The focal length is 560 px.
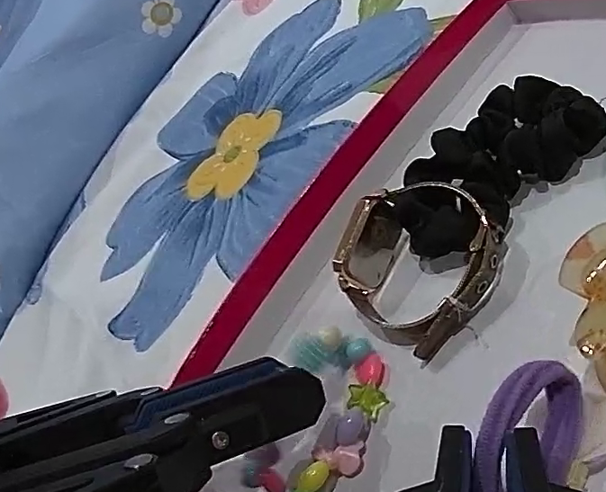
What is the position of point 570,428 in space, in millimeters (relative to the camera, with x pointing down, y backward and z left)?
(46, -122, -65)

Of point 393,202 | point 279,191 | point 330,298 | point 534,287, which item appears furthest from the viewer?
point 279,191

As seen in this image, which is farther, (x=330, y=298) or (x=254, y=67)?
(x=254, y=67)

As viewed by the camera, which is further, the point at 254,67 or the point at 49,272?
the point at 49,272

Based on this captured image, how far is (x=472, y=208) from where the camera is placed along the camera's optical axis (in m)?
0.183

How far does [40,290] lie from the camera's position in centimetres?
50.0

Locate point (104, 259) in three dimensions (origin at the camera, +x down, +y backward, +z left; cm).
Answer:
(0.8, -43.4, 16.5)

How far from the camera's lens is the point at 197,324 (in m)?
0.279

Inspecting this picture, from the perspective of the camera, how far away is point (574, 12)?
233 mm

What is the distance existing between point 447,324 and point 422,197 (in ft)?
0.168

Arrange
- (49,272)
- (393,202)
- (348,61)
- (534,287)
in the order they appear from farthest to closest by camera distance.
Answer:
(49,272), (348,61), (393,202), (534,287)

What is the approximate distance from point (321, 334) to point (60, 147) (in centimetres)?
44.3

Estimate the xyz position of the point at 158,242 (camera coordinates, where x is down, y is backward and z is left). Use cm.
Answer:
(-0.4, -37.9, 10.1)

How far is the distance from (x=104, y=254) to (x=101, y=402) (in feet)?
0.918

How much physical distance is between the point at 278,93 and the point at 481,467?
312 millimetres

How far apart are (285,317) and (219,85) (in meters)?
0.276

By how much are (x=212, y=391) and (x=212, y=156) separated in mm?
262

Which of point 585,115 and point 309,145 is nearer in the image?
point 585,115

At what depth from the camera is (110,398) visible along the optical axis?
18.1cm

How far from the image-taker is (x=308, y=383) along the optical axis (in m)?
0.166

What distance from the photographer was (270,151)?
338mm

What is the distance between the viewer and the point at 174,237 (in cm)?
36.6

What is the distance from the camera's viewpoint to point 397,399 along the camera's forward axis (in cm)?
17.5
